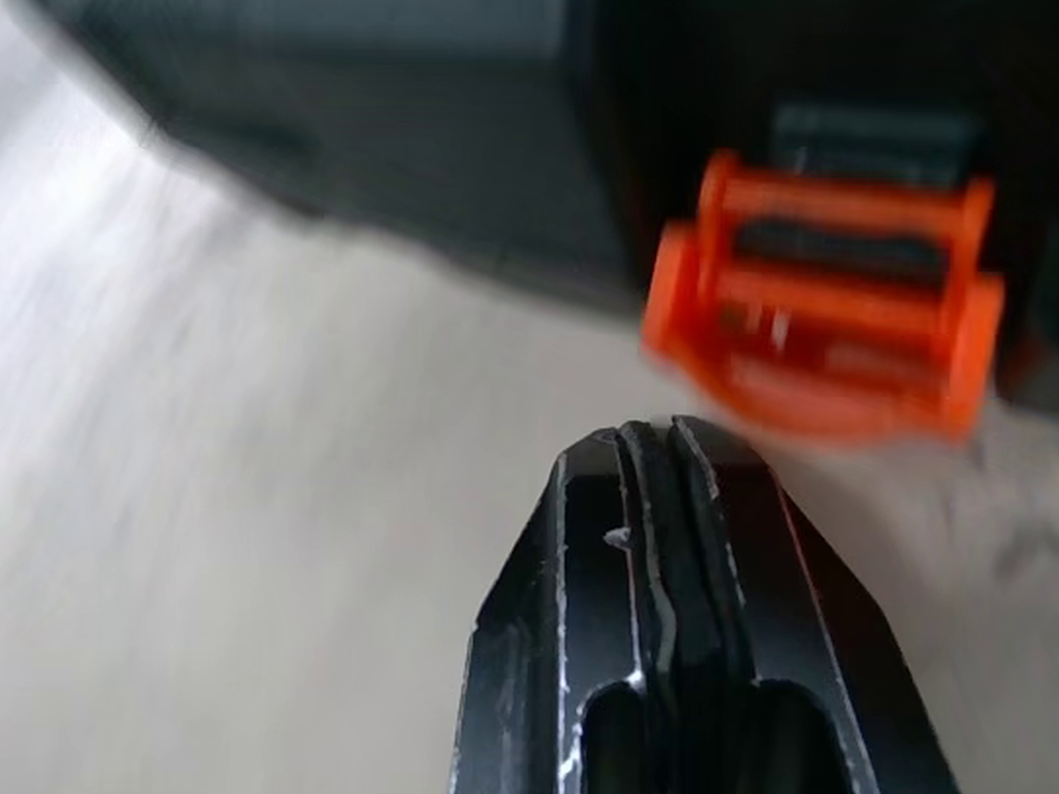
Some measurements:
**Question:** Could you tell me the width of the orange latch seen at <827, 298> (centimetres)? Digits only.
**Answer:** 2.9

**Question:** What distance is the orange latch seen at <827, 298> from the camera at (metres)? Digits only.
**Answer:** 0.066

